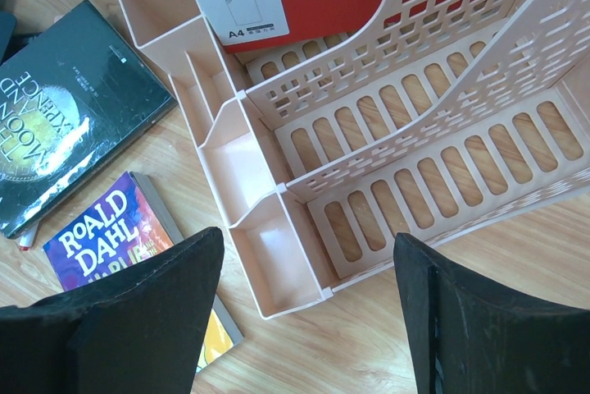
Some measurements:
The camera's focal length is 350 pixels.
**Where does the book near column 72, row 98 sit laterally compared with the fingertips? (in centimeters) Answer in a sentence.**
Measured left/right from the fingertips, the book near column 72, row 98 sits 25.2 centimeters left.

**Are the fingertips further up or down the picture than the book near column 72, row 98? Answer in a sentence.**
In the picture, the fingertips appear further down.

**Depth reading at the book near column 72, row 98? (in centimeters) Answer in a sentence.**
Judging by eye, the book near column 72, row 98 is 36.0 centimeters from the camera.

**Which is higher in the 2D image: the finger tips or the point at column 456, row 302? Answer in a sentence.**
The finger tips are higher in the 2D image.

